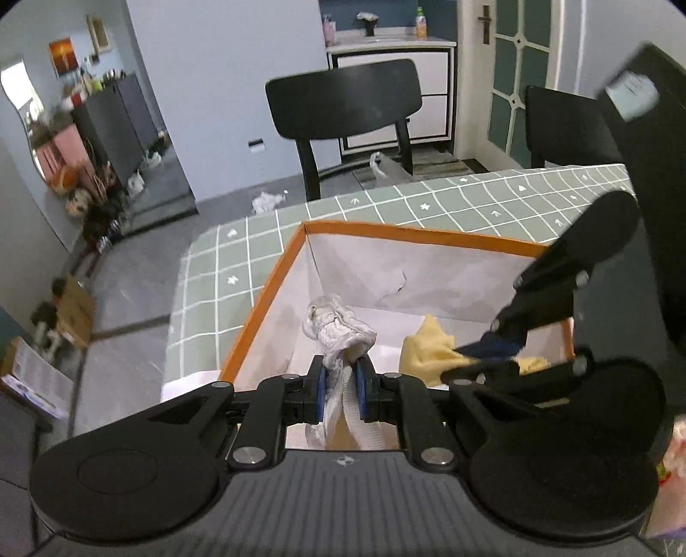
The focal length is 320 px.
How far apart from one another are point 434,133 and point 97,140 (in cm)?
247.1

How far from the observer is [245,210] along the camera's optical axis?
5.547 ft

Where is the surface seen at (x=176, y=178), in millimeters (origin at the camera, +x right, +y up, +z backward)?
(-1343, 850, -2212)

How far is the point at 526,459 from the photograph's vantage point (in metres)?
0.049

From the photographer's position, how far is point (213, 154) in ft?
5.191

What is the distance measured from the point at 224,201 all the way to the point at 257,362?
5.891 ft

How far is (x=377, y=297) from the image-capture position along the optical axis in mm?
313

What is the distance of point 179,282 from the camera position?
394 millimetres

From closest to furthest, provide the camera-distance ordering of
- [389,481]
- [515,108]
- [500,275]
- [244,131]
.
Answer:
1. [389,481]
2. [500,275]
3. [515,108]
4. [244,131]

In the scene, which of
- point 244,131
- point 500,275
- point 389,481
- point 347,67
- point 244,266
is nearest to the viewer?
point 389,481

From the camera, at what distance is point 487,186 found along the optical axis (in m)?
0.464

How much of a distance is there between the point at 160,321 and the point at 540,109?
1.560m

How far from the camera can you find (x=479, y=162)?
1.798 meters

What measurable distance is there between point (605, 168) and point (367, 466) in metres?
0.774

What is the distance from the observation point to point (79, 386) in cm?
106.8

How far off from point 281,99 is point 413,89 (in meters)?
0.353

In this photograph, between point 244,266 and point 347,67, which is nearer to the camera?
point 244,266

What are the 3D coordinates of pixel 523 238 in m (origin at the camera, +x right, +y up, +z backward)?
(0.241, 0.063, -0.383)

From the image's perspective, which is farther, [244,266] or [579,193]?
[579,193]

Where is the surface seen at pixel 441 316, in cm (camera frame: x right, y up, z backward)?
(9.5, -3.1, -30.8)

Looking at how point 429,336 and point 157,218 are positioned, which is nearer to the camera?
point 429,336

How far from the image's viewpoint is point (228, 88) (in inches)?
51.91

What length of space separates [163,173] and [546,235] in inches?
112.25
